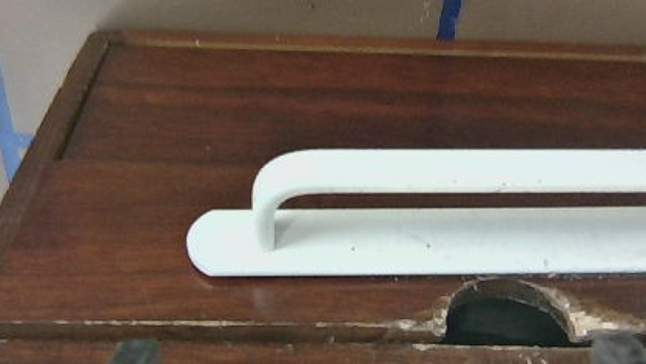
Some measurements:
Forward distance along the gripper's pointing direction, fingertips to the white handle at pixel (x=309, y=171)? Tell me briefly.
Answer: Still 6.5 cm.
lateral/vertical alignment correction for the white handle at pixel (x=309, y=171)
Reply in plain English.
Answer: 1.7 cm to the left and 2.4 cm up to line up with the white handle at pixel (x=309, y=171).
